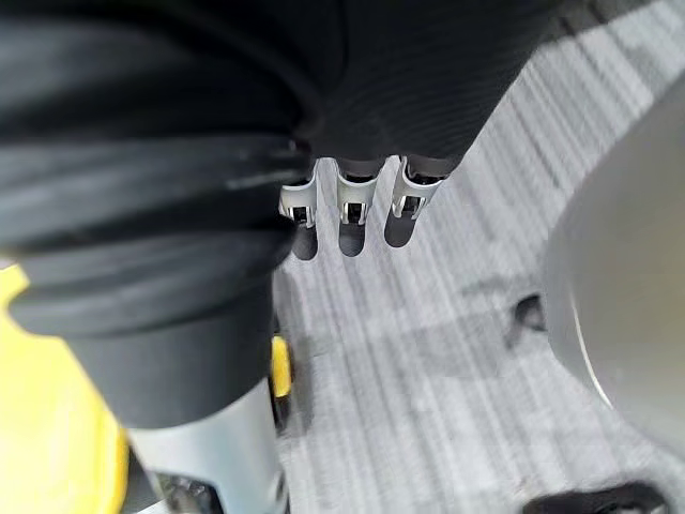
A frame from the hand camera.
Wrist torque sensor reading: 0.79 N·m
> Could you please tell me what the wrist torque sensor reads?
The wrist torque sensor reads 0.79 N·m.
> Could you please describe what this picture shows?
A close-up view from a robot's wrist shows a black robotic hand with grey-and-black fingers above a grey streaked surface, with a bright yellow object on the left and a smooth, pale rounded object on the right.
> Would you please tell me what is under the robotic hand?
A grey, streaked surface is under the hand.
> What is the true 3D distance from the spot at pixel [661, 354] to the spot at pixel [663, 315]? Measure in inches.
0.7
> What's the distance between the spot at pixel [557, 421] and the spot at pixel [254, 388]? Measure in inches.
22.5
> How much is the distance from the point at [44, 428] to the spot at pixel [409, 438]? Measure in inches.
19.7
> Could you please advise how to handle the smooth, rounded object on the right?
Grip it gently around its sides.
